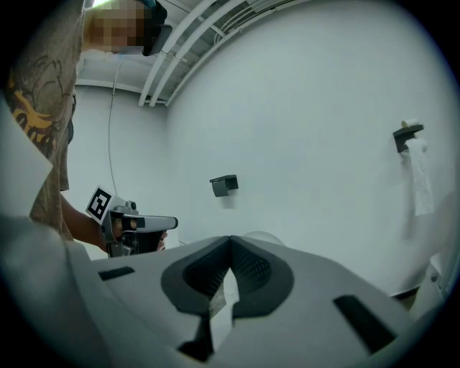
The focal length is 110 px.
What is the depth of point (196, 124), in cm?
98.4
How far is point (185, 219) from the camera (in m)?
1.245
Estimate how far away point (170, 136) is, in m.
1.374
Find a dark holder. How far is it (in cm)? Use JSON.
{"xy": [223, 184], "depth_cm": 69.1}
